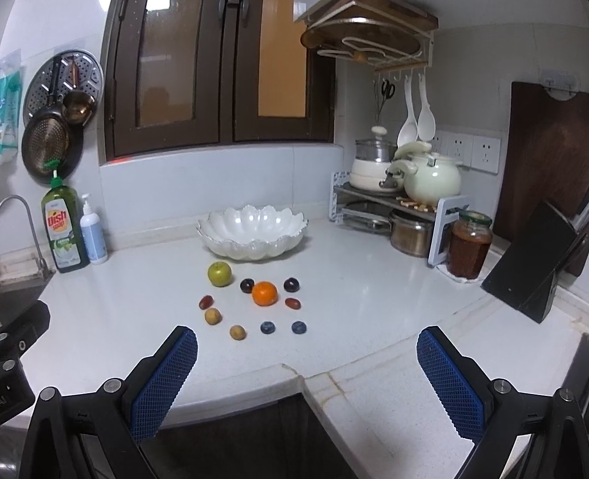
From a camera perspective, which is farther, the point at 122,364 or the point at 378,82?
the point at 378,82

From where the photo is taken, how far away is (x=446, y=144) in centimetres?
66.0

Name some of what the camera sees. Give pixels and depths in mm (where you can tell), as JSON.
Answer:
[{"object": "pot rack", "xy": [395, 203], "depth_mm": 652}, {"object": "white counter", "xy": [347, 297], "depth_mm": 491}, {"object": "jar", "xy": [469, 244], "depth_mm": 503}, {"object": "empty white scalloped bowl", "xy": [253, 231], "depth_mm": 779}, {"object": "green apple", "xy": [220, 274], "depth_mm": 507}, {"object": "knife block", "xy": [541, 262]}]

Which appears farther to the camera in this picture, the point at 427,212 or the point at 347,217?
the point at 347,217

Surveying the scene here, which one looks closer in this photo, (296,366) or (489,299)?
(296,366)

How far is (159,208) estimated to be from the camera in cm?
71.7

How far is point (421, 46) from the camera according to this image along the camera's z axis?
52.0cm

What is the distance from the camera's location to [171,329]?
1.299 ft

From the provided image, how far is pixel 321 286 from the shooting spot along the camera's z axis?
52.8 centimetres

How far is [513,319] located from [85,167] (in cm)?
109.7

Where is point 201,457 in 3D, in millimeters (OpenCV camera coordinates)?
(-158, 351, 315)

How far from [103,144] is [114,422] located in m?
0.838

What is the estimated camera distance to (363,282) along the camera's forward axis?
0.541 metres

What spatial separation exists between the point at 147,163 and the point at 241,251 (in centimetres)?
38.9

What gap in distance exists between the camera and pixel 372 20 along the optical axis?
433 mm

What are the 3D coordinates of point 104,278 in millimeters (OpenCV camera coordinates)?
(-460, 89, 532)

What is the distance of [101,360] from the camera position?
1.006 feet

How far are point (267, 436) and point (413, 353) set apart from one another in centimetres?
26.4
